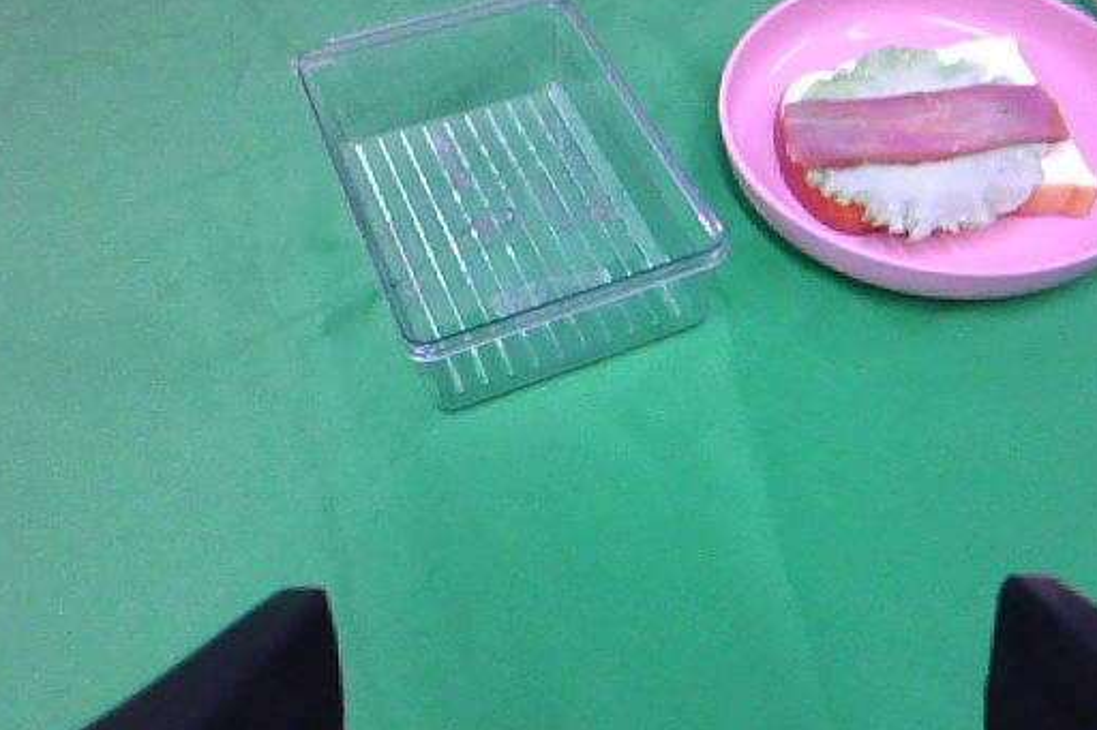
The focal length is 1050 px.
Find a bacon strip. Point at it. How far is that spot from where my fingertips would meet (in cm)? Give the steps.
Where the fingertips would meet: pixel (659, 656), depth ≈ 12.1 cm
Bacon strip: pixel (960, 120), depth ≈ 48.5 cm
Ahead = object depth - fingertip depth = 48.5 - 12.1 = 36.4 cm
Right of the fingertips ≈ 13.7 cm
Down from the fingertips ≈ -15.0 cm
Distance = sqrt(ahead^2 + right^2 + down^2) = sqrt(36.4^2 + 13.7^2 + (-15.0)^2) = 41.7 cm
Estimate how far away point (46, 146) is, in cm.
51.7
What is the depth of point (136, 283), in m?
0.467
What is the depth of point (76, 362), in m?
0.441
